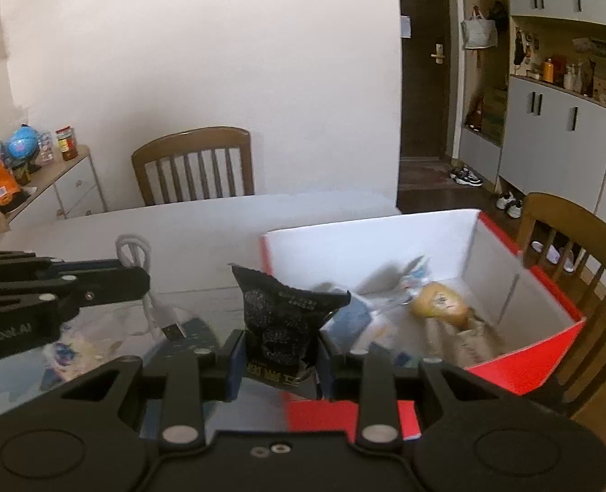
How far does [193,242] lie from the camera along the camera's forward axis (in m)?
0.563

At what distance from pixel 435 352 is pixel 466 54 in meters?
3.024

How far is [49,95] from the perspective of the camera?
100.9cm

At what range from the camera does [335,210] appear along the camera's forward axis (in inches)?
24.95

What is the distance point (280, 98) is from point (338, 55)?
10.87 inches

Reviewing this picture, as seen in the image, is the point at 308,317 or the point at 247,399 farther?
the point at 247,399

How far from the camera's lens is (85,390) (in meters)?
0.065

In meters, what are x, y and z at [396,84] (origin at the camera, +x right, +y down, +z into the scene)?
(0.376, -0.639, 1.190)

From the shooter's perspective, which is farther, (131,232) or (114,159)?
(114,159)

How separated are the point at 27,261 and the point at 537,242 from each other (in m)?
2.346

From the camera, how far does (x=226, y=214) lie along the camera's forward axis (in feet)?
2.093

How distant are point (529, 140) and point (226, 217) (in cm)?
218.7

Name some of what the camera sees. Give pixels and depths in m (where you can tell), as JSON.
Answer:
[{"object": "box", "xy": [543, 334]}, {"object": "black snack packet", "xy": [282, 316], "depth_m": 0.129}, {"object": "table", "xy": [228, 232], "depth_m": 0.586}]

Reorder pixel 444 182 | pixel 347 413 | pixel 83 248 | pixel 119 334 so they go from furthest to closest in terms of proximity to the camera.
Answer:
pixel 444 182, pixel 83 248, pixel 119 334, pixel 347 413

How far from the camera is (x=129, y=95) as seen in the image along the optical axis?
1.089 meters

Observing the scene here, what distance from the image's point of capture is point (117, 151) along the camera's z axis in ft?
3.939

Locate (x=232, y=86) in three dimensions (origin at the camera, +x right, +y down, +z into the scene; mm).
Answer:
(-253, -594, 1138)

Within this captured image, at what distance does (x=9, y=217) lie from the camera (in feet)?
2.251
